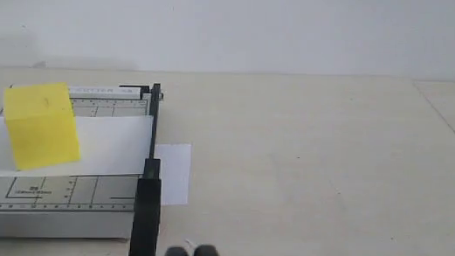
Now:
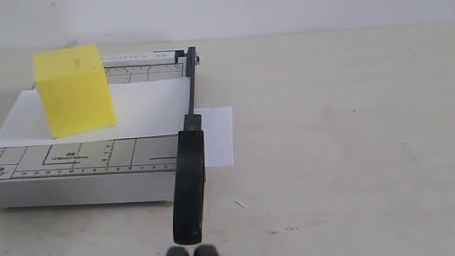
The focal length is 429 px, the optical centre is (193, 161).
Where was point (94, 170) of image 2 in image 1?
[56, 207]
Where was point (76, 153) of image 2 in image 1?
[39, 187]
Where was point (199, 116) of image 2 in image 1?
[158, 161]
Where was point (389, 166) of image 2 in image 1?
[324, 215]
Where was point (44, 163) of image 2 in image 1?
[8, 196]
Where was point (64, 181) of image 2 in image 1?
[26, 216]
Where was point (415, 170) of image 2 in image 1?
[345, 221]
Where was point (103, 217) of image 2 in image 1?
[61, 250]
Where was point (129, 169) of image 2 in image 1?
[90, 207]
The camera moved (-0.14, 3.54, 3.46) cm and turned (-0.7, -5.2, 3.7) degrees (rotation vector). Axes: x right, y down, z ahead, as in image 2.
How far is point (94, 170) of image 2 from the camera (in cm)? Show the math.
Match in image 1: (56, 207)
Lens distortion: small
Without the rotation = (56, 207) rotated by (0.7, 5.2, -3.7) degrees = (101, 208)
Parallax in y = 208 − 170 = 38 px
Pixels from centre = 208 − 161 = 47 px
Depth = (focal length × move down − pixels from centre × move ahead) / parallax = (429 × 3.54 − 47 × 3.46) / 38 = (1518.66 − 162.62) / 38 = 1356.04 / 38 = 35.7 cm
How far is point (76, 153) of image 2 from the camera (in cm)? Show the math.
Match in image 1: (39, 187)
Lens distortion: small
Without the rotation = (39, 187) rotated by (0.7, 5.2, -3.7) degrees = (84, 189)
Parallax in y = 189 − 153 = 36 px
Pixels from centre = 189 − 161 = 28 px
Depth = (focal length × move down − pixels from centre × move ahead) / parallax = (429 × 3.54 − 28 × 3.46) / 36 = (1518.66 − 96.88) / 36 = 1421.78 / 36 = 39.5 cm
